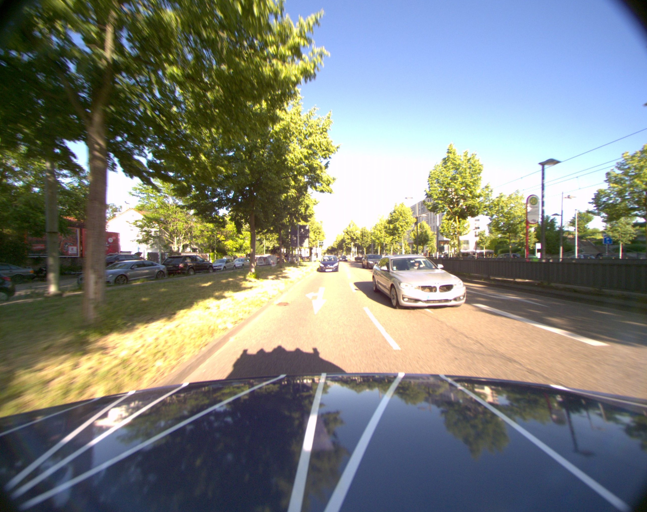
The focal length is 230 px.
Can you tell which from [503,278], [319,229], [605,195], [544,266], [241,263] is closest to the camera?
[544,266]

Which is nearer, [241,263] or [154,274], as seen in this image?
[154,274]

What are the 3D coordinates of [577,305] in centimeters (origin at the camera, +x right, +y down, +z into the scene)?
(713, 140, 643)

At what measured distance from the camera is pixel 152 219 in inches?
1271

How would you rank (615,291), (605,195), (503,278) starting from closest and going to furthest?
(615,291) → (503,278) → (605,195)

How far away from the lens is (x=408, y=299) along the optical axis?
22.8 ft

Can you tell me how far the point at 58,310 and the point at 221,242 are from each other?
151ft

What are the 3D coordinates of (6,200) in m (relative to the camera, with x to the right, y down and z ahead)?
(-19.74, -3.43, 14.33)

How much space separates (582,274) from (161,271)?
67.8ft

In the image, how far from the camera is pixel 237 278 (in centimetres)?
1418

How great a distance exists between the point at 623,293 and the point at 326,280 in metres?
11.8

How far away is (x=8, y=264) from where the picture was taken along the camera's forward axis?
16.8m

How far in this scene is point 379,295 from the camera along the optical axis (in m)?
9.17

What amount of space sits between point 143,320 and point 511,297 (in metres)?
10.9

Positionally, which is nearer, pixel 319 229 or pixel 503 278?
pixel 503 278

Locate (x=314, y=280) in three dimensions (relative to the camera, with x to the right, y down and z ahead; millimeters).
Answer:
(-577, 1611, 14804)

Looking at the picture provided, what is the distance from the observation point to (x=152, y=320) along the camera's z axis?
5419 mm

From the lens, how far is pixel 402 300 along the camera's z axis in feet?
22.8

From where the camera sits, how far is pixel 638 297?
18.8 ft

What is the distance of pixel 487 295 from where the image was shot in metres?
8.38

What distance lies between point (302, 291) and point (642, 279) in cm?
1039

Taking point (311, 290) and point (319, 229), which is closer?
point (311, 290)

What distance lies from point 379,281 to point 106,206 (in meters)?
23.9
